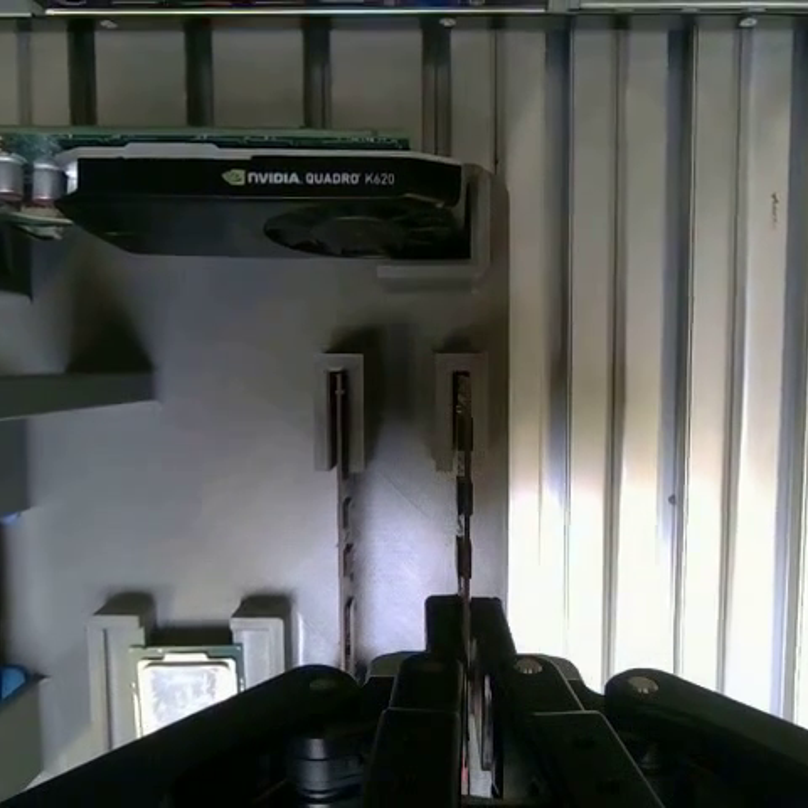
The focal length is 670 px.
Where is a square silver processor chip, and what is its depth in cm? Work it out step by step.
Location: (179, 682)
Endpoints: (136, 692), (242, 686)
Apparent span = √((242 − 136)² + (692 − 686)²) = 106 px
True span ≈ 3.5 cm
Distance from the camera = focal length × true span ÷ apparent span = 670 × 3.5 ÷ 106 = 22.1 cm
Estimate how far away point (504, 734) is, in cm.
10.9
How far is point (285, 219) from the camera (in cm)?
15.4
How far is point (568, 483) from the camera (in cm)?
21.8
